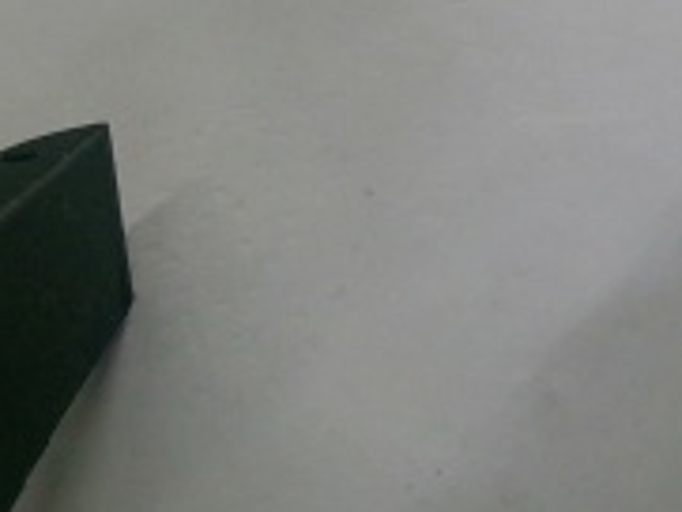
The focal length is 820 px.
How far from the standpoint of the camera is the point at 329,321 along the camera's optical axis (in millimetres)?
100

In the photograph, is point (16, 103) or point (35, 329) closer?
point (35, 329)

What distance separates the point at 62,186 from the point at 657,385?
6.9 cm

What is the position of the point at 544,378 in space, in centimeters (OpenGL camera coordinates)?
(2.4, -1.4, -9.6)

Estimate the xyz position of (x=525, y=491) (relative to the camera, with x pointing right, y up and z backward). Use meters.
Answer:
(0.021, -0.026, -0.092)

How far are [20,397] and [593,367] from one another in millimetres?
61

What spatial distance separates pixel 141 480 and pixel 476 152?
0.186 feet

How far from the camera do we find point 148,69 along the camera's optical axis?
115 mm

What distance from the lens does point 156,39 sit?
117 mm

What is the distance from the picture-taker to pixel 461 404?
0.10m

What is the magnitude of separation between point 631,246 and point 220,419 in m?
0.05

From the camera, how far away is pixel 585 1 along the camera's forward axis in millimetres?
115

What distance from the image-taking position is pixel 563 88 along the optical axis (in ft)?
0.36

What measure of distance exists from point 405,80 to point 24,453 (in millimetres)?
65

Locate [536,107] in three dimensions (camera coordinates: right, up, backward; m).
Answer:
(0.027, 0.020, -0.109)

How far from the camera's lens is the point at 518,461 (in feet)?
0.30

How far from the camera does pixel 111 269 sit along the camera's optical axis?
9.4 centimetres

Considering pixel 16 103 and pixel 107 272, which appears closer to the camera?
pixel 107 272

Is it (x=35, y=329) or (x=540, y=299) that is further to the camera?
(x=540, y=299)

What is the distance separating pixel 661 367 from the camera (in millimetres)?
96
